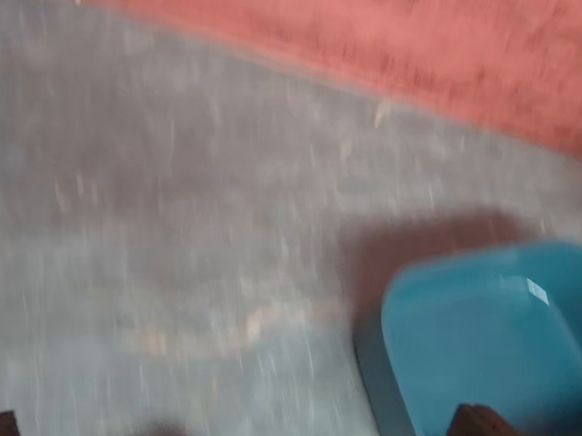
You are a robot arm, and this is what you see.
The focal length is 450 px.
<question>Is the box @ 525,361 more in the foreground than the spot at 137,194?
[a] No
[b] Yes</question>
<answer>a</answer>
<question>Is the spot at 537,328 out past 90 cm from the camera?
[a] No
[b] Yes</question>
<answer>a</answer>
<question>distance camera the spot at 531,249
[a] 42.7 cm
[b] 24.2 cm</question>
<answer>a</answer>
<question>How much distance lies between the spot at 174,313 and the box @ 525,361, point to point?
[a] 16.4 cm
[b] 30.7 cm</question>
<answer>b</answer>
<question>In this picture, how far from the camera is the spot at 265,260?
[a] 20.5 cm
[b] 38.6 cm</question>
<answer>b</answer>
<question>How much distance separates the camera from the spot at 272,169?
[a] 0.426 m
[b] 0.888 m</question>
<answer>a</answer>
